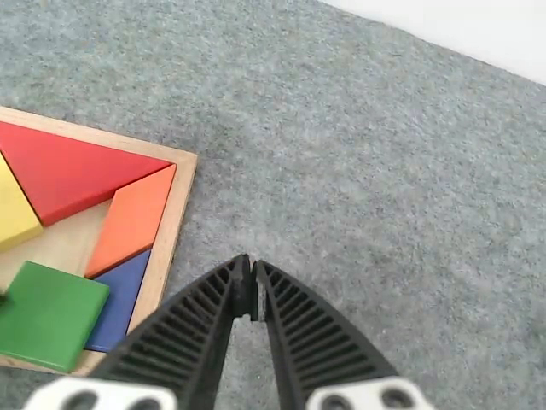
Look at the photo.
I'd like the distance from the camera to the spot at (x=421, y=290). (Unit: mm)
Answer:
225mm.
Distance of the tray @ (x=175, y=233) from the lens? (Unit: mm)
Answer:
196mm.
What distance separates the spot at (x=351, y=229) from the camera? (Unit: mm)
Answer:
234mm.
What's the camera depth reading for the spot at (x=84, y=64)? (Unit: mm)
Answer:
245mm.
Looking at this photo, is the spot at (x=511, y=321) or the spot at (x=172, y=322) farther from where the picture was taken?
Answer:
The spot at (x=511, y=321).
Identify the one closer to the camera: the spot at (x=235, y=124) or the spot at (x=275, y=398).
Answer:
The spot at (x=275, y=398).
how far the spot at (x=172, y=322) from the tray @ (x=175, y=233)
(Unit: mm)
Answer:
107mm.
